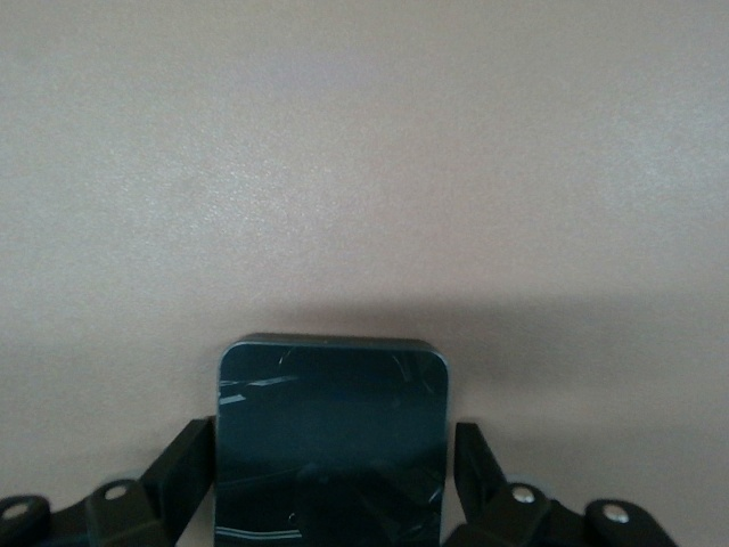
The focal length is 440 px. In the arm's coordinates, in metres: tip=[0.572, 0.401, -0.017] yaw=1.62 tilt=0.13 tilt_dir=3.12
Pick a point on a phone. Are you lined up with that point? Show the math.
Phone: at (333, 440)
Where the gripper would land: (338, 435)
Offset right in the image ≈ -0.001 m
Offset up in the image ≈ 0.007 m
Image right, in the arm's axes = (cos(yaw), sin(yaw)) = (cos(1.62), sin(1.62)) = (-0.049, 0.999)
Image up, in the arm's axes = (-sin(yaw), cos(yaw)) = (-0.999, -0.049)
Move = offset right × image right + offset up × image up = -0.001 × (-0.049, 0.999) + 0.007 × (-0.999, -0.049) = (-0.007, -0.001) m
New position = tip + move = (0.572, 0.401) + (-0.007, -0.001) = (0.565, 0.400) m
Distance to move = √((-0.007)² + (-0.001)²) = 0.007 m
Lined up (within 0.02 m)? 0.007 < 0.02, so yes
